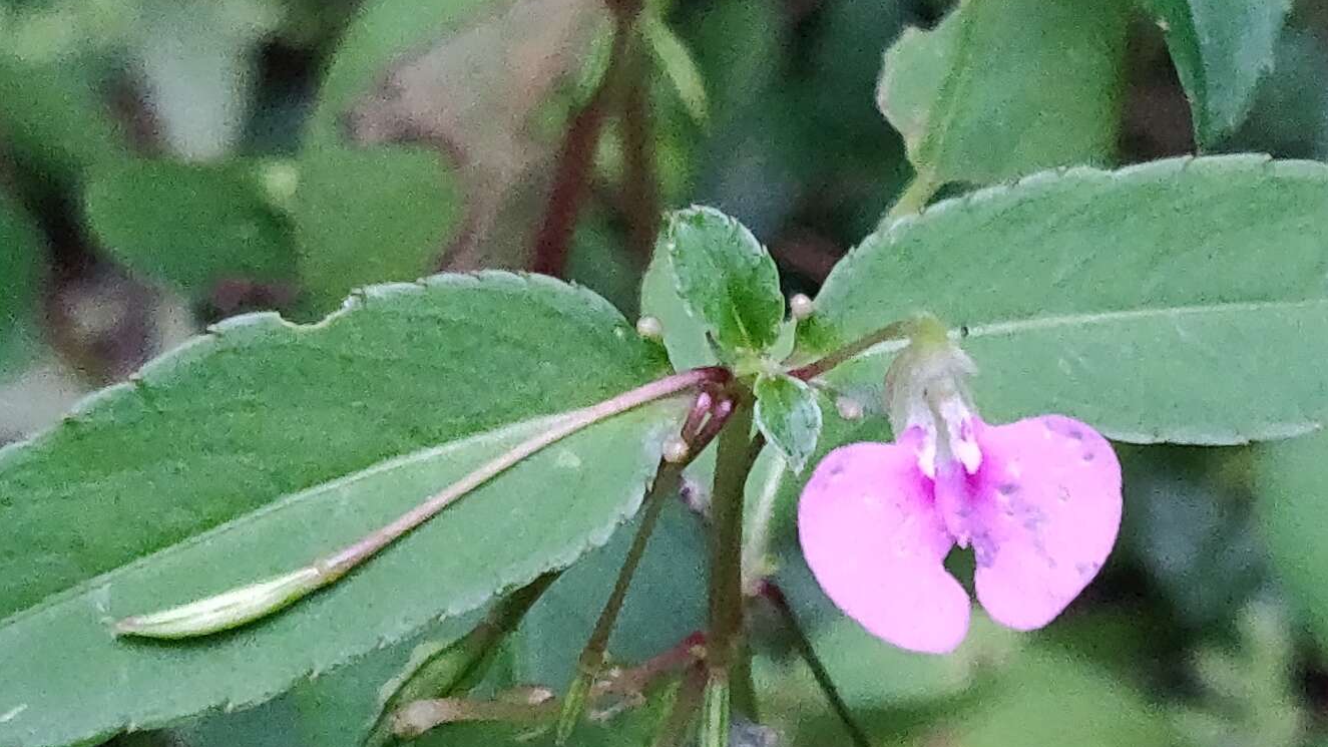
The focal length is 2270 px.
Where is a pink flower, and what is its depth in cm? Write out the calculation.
Position in the image: (950, 505)
Edges: (803, 546), (1119, 484)
Span in the image = √((1119 − 803)² + (546 − 484)²) = 322 px
Actual span ≈ 1.9 cm
Depth = focal length × actual span ÷ span in the image = 2270 × 1.9 ÷ 322 = 13.4 cm
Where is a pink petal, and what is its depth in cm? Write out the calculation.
Position in the image: (1041, 515)
Edges: (1020, 629), (1059, 415)
Span in the image = √((1059 − 1020)² + (629 − 415)²) = 218 px
Actual span ≈ 1.3 cm
Depth = focal length × actual span ÷ span in the image = 2270 × 1.3 ÷ 218 = 13.5 cm
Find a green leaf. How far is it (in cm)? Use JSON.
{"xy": [1226, 298], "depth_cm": 14.3}
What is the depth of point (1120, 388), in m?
0.140
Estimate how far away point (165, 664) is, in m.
0.129
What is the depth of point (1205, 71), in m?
0.153
